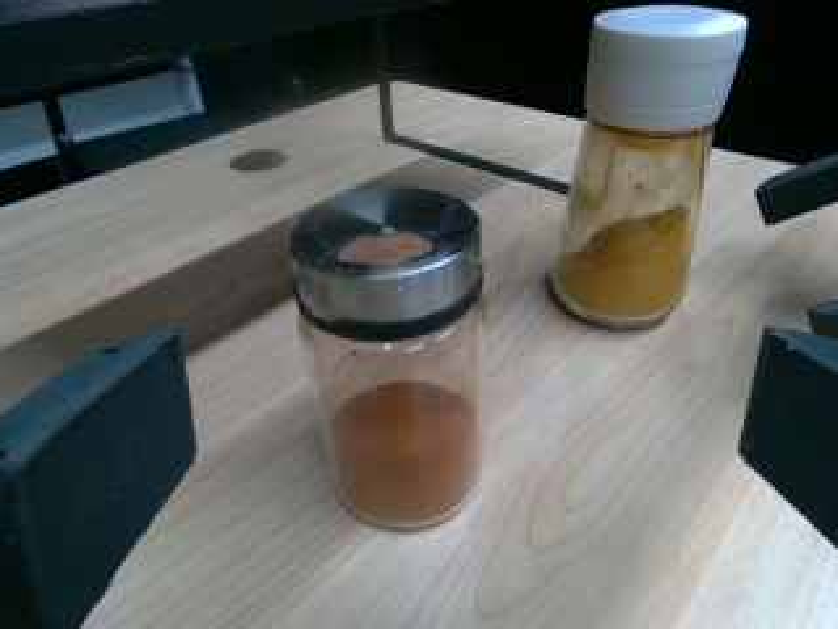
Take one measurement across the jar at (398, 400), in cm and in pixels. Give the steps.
Real size ~ 11.9 cm
Edge pixels: (379, 190), (410, 527)
Apparent size = sqrt((410 - 379)**2 + (527 - 190)**2) = 338 px
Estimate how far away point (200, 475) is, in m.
0.232
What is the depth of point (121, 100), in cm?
129.4
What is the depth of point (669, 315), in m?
0.306
